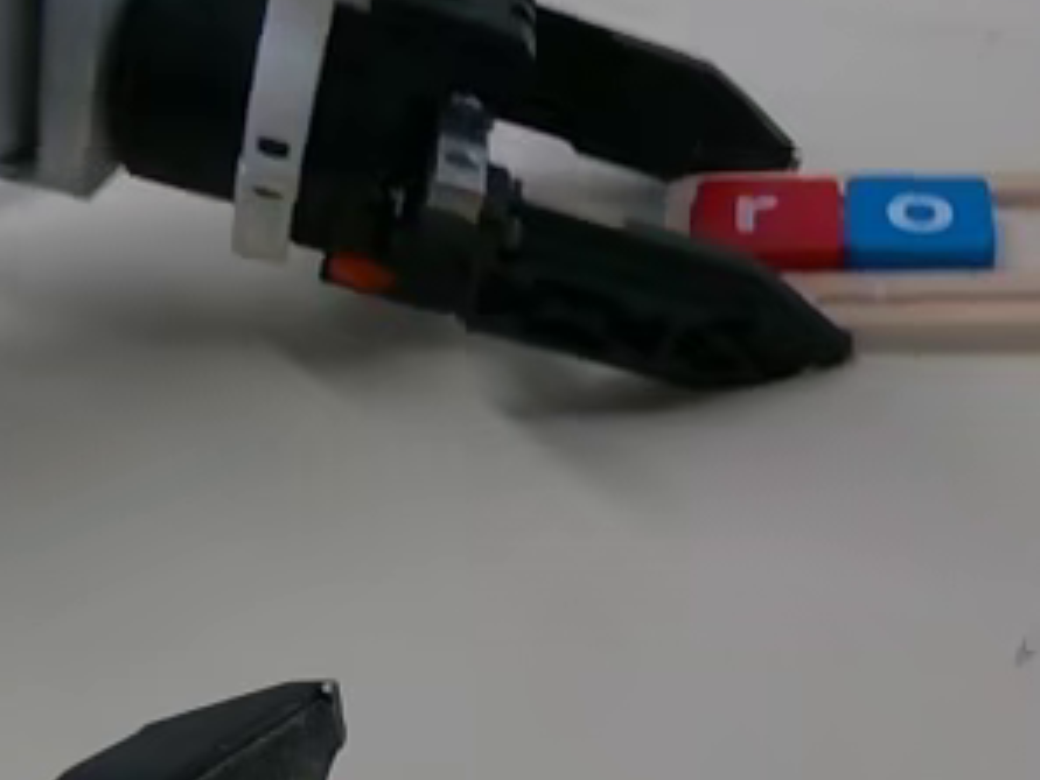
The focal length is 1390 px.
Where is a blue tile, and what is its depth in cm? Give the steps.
Position in the image: (905, 218)
Endpoints: (849, 222), (996, 222)
Span in the image = 996 - 849 = 147 px
Physical span ≈ 3.1 cm
Depth = focal length × physical span / span in the image = 1390 × 3.1 / 147 = 29.3 cm
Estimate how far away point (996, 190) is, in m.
0.31
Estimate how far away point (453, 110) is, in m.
0.24
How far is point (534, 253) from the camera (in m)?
0.25
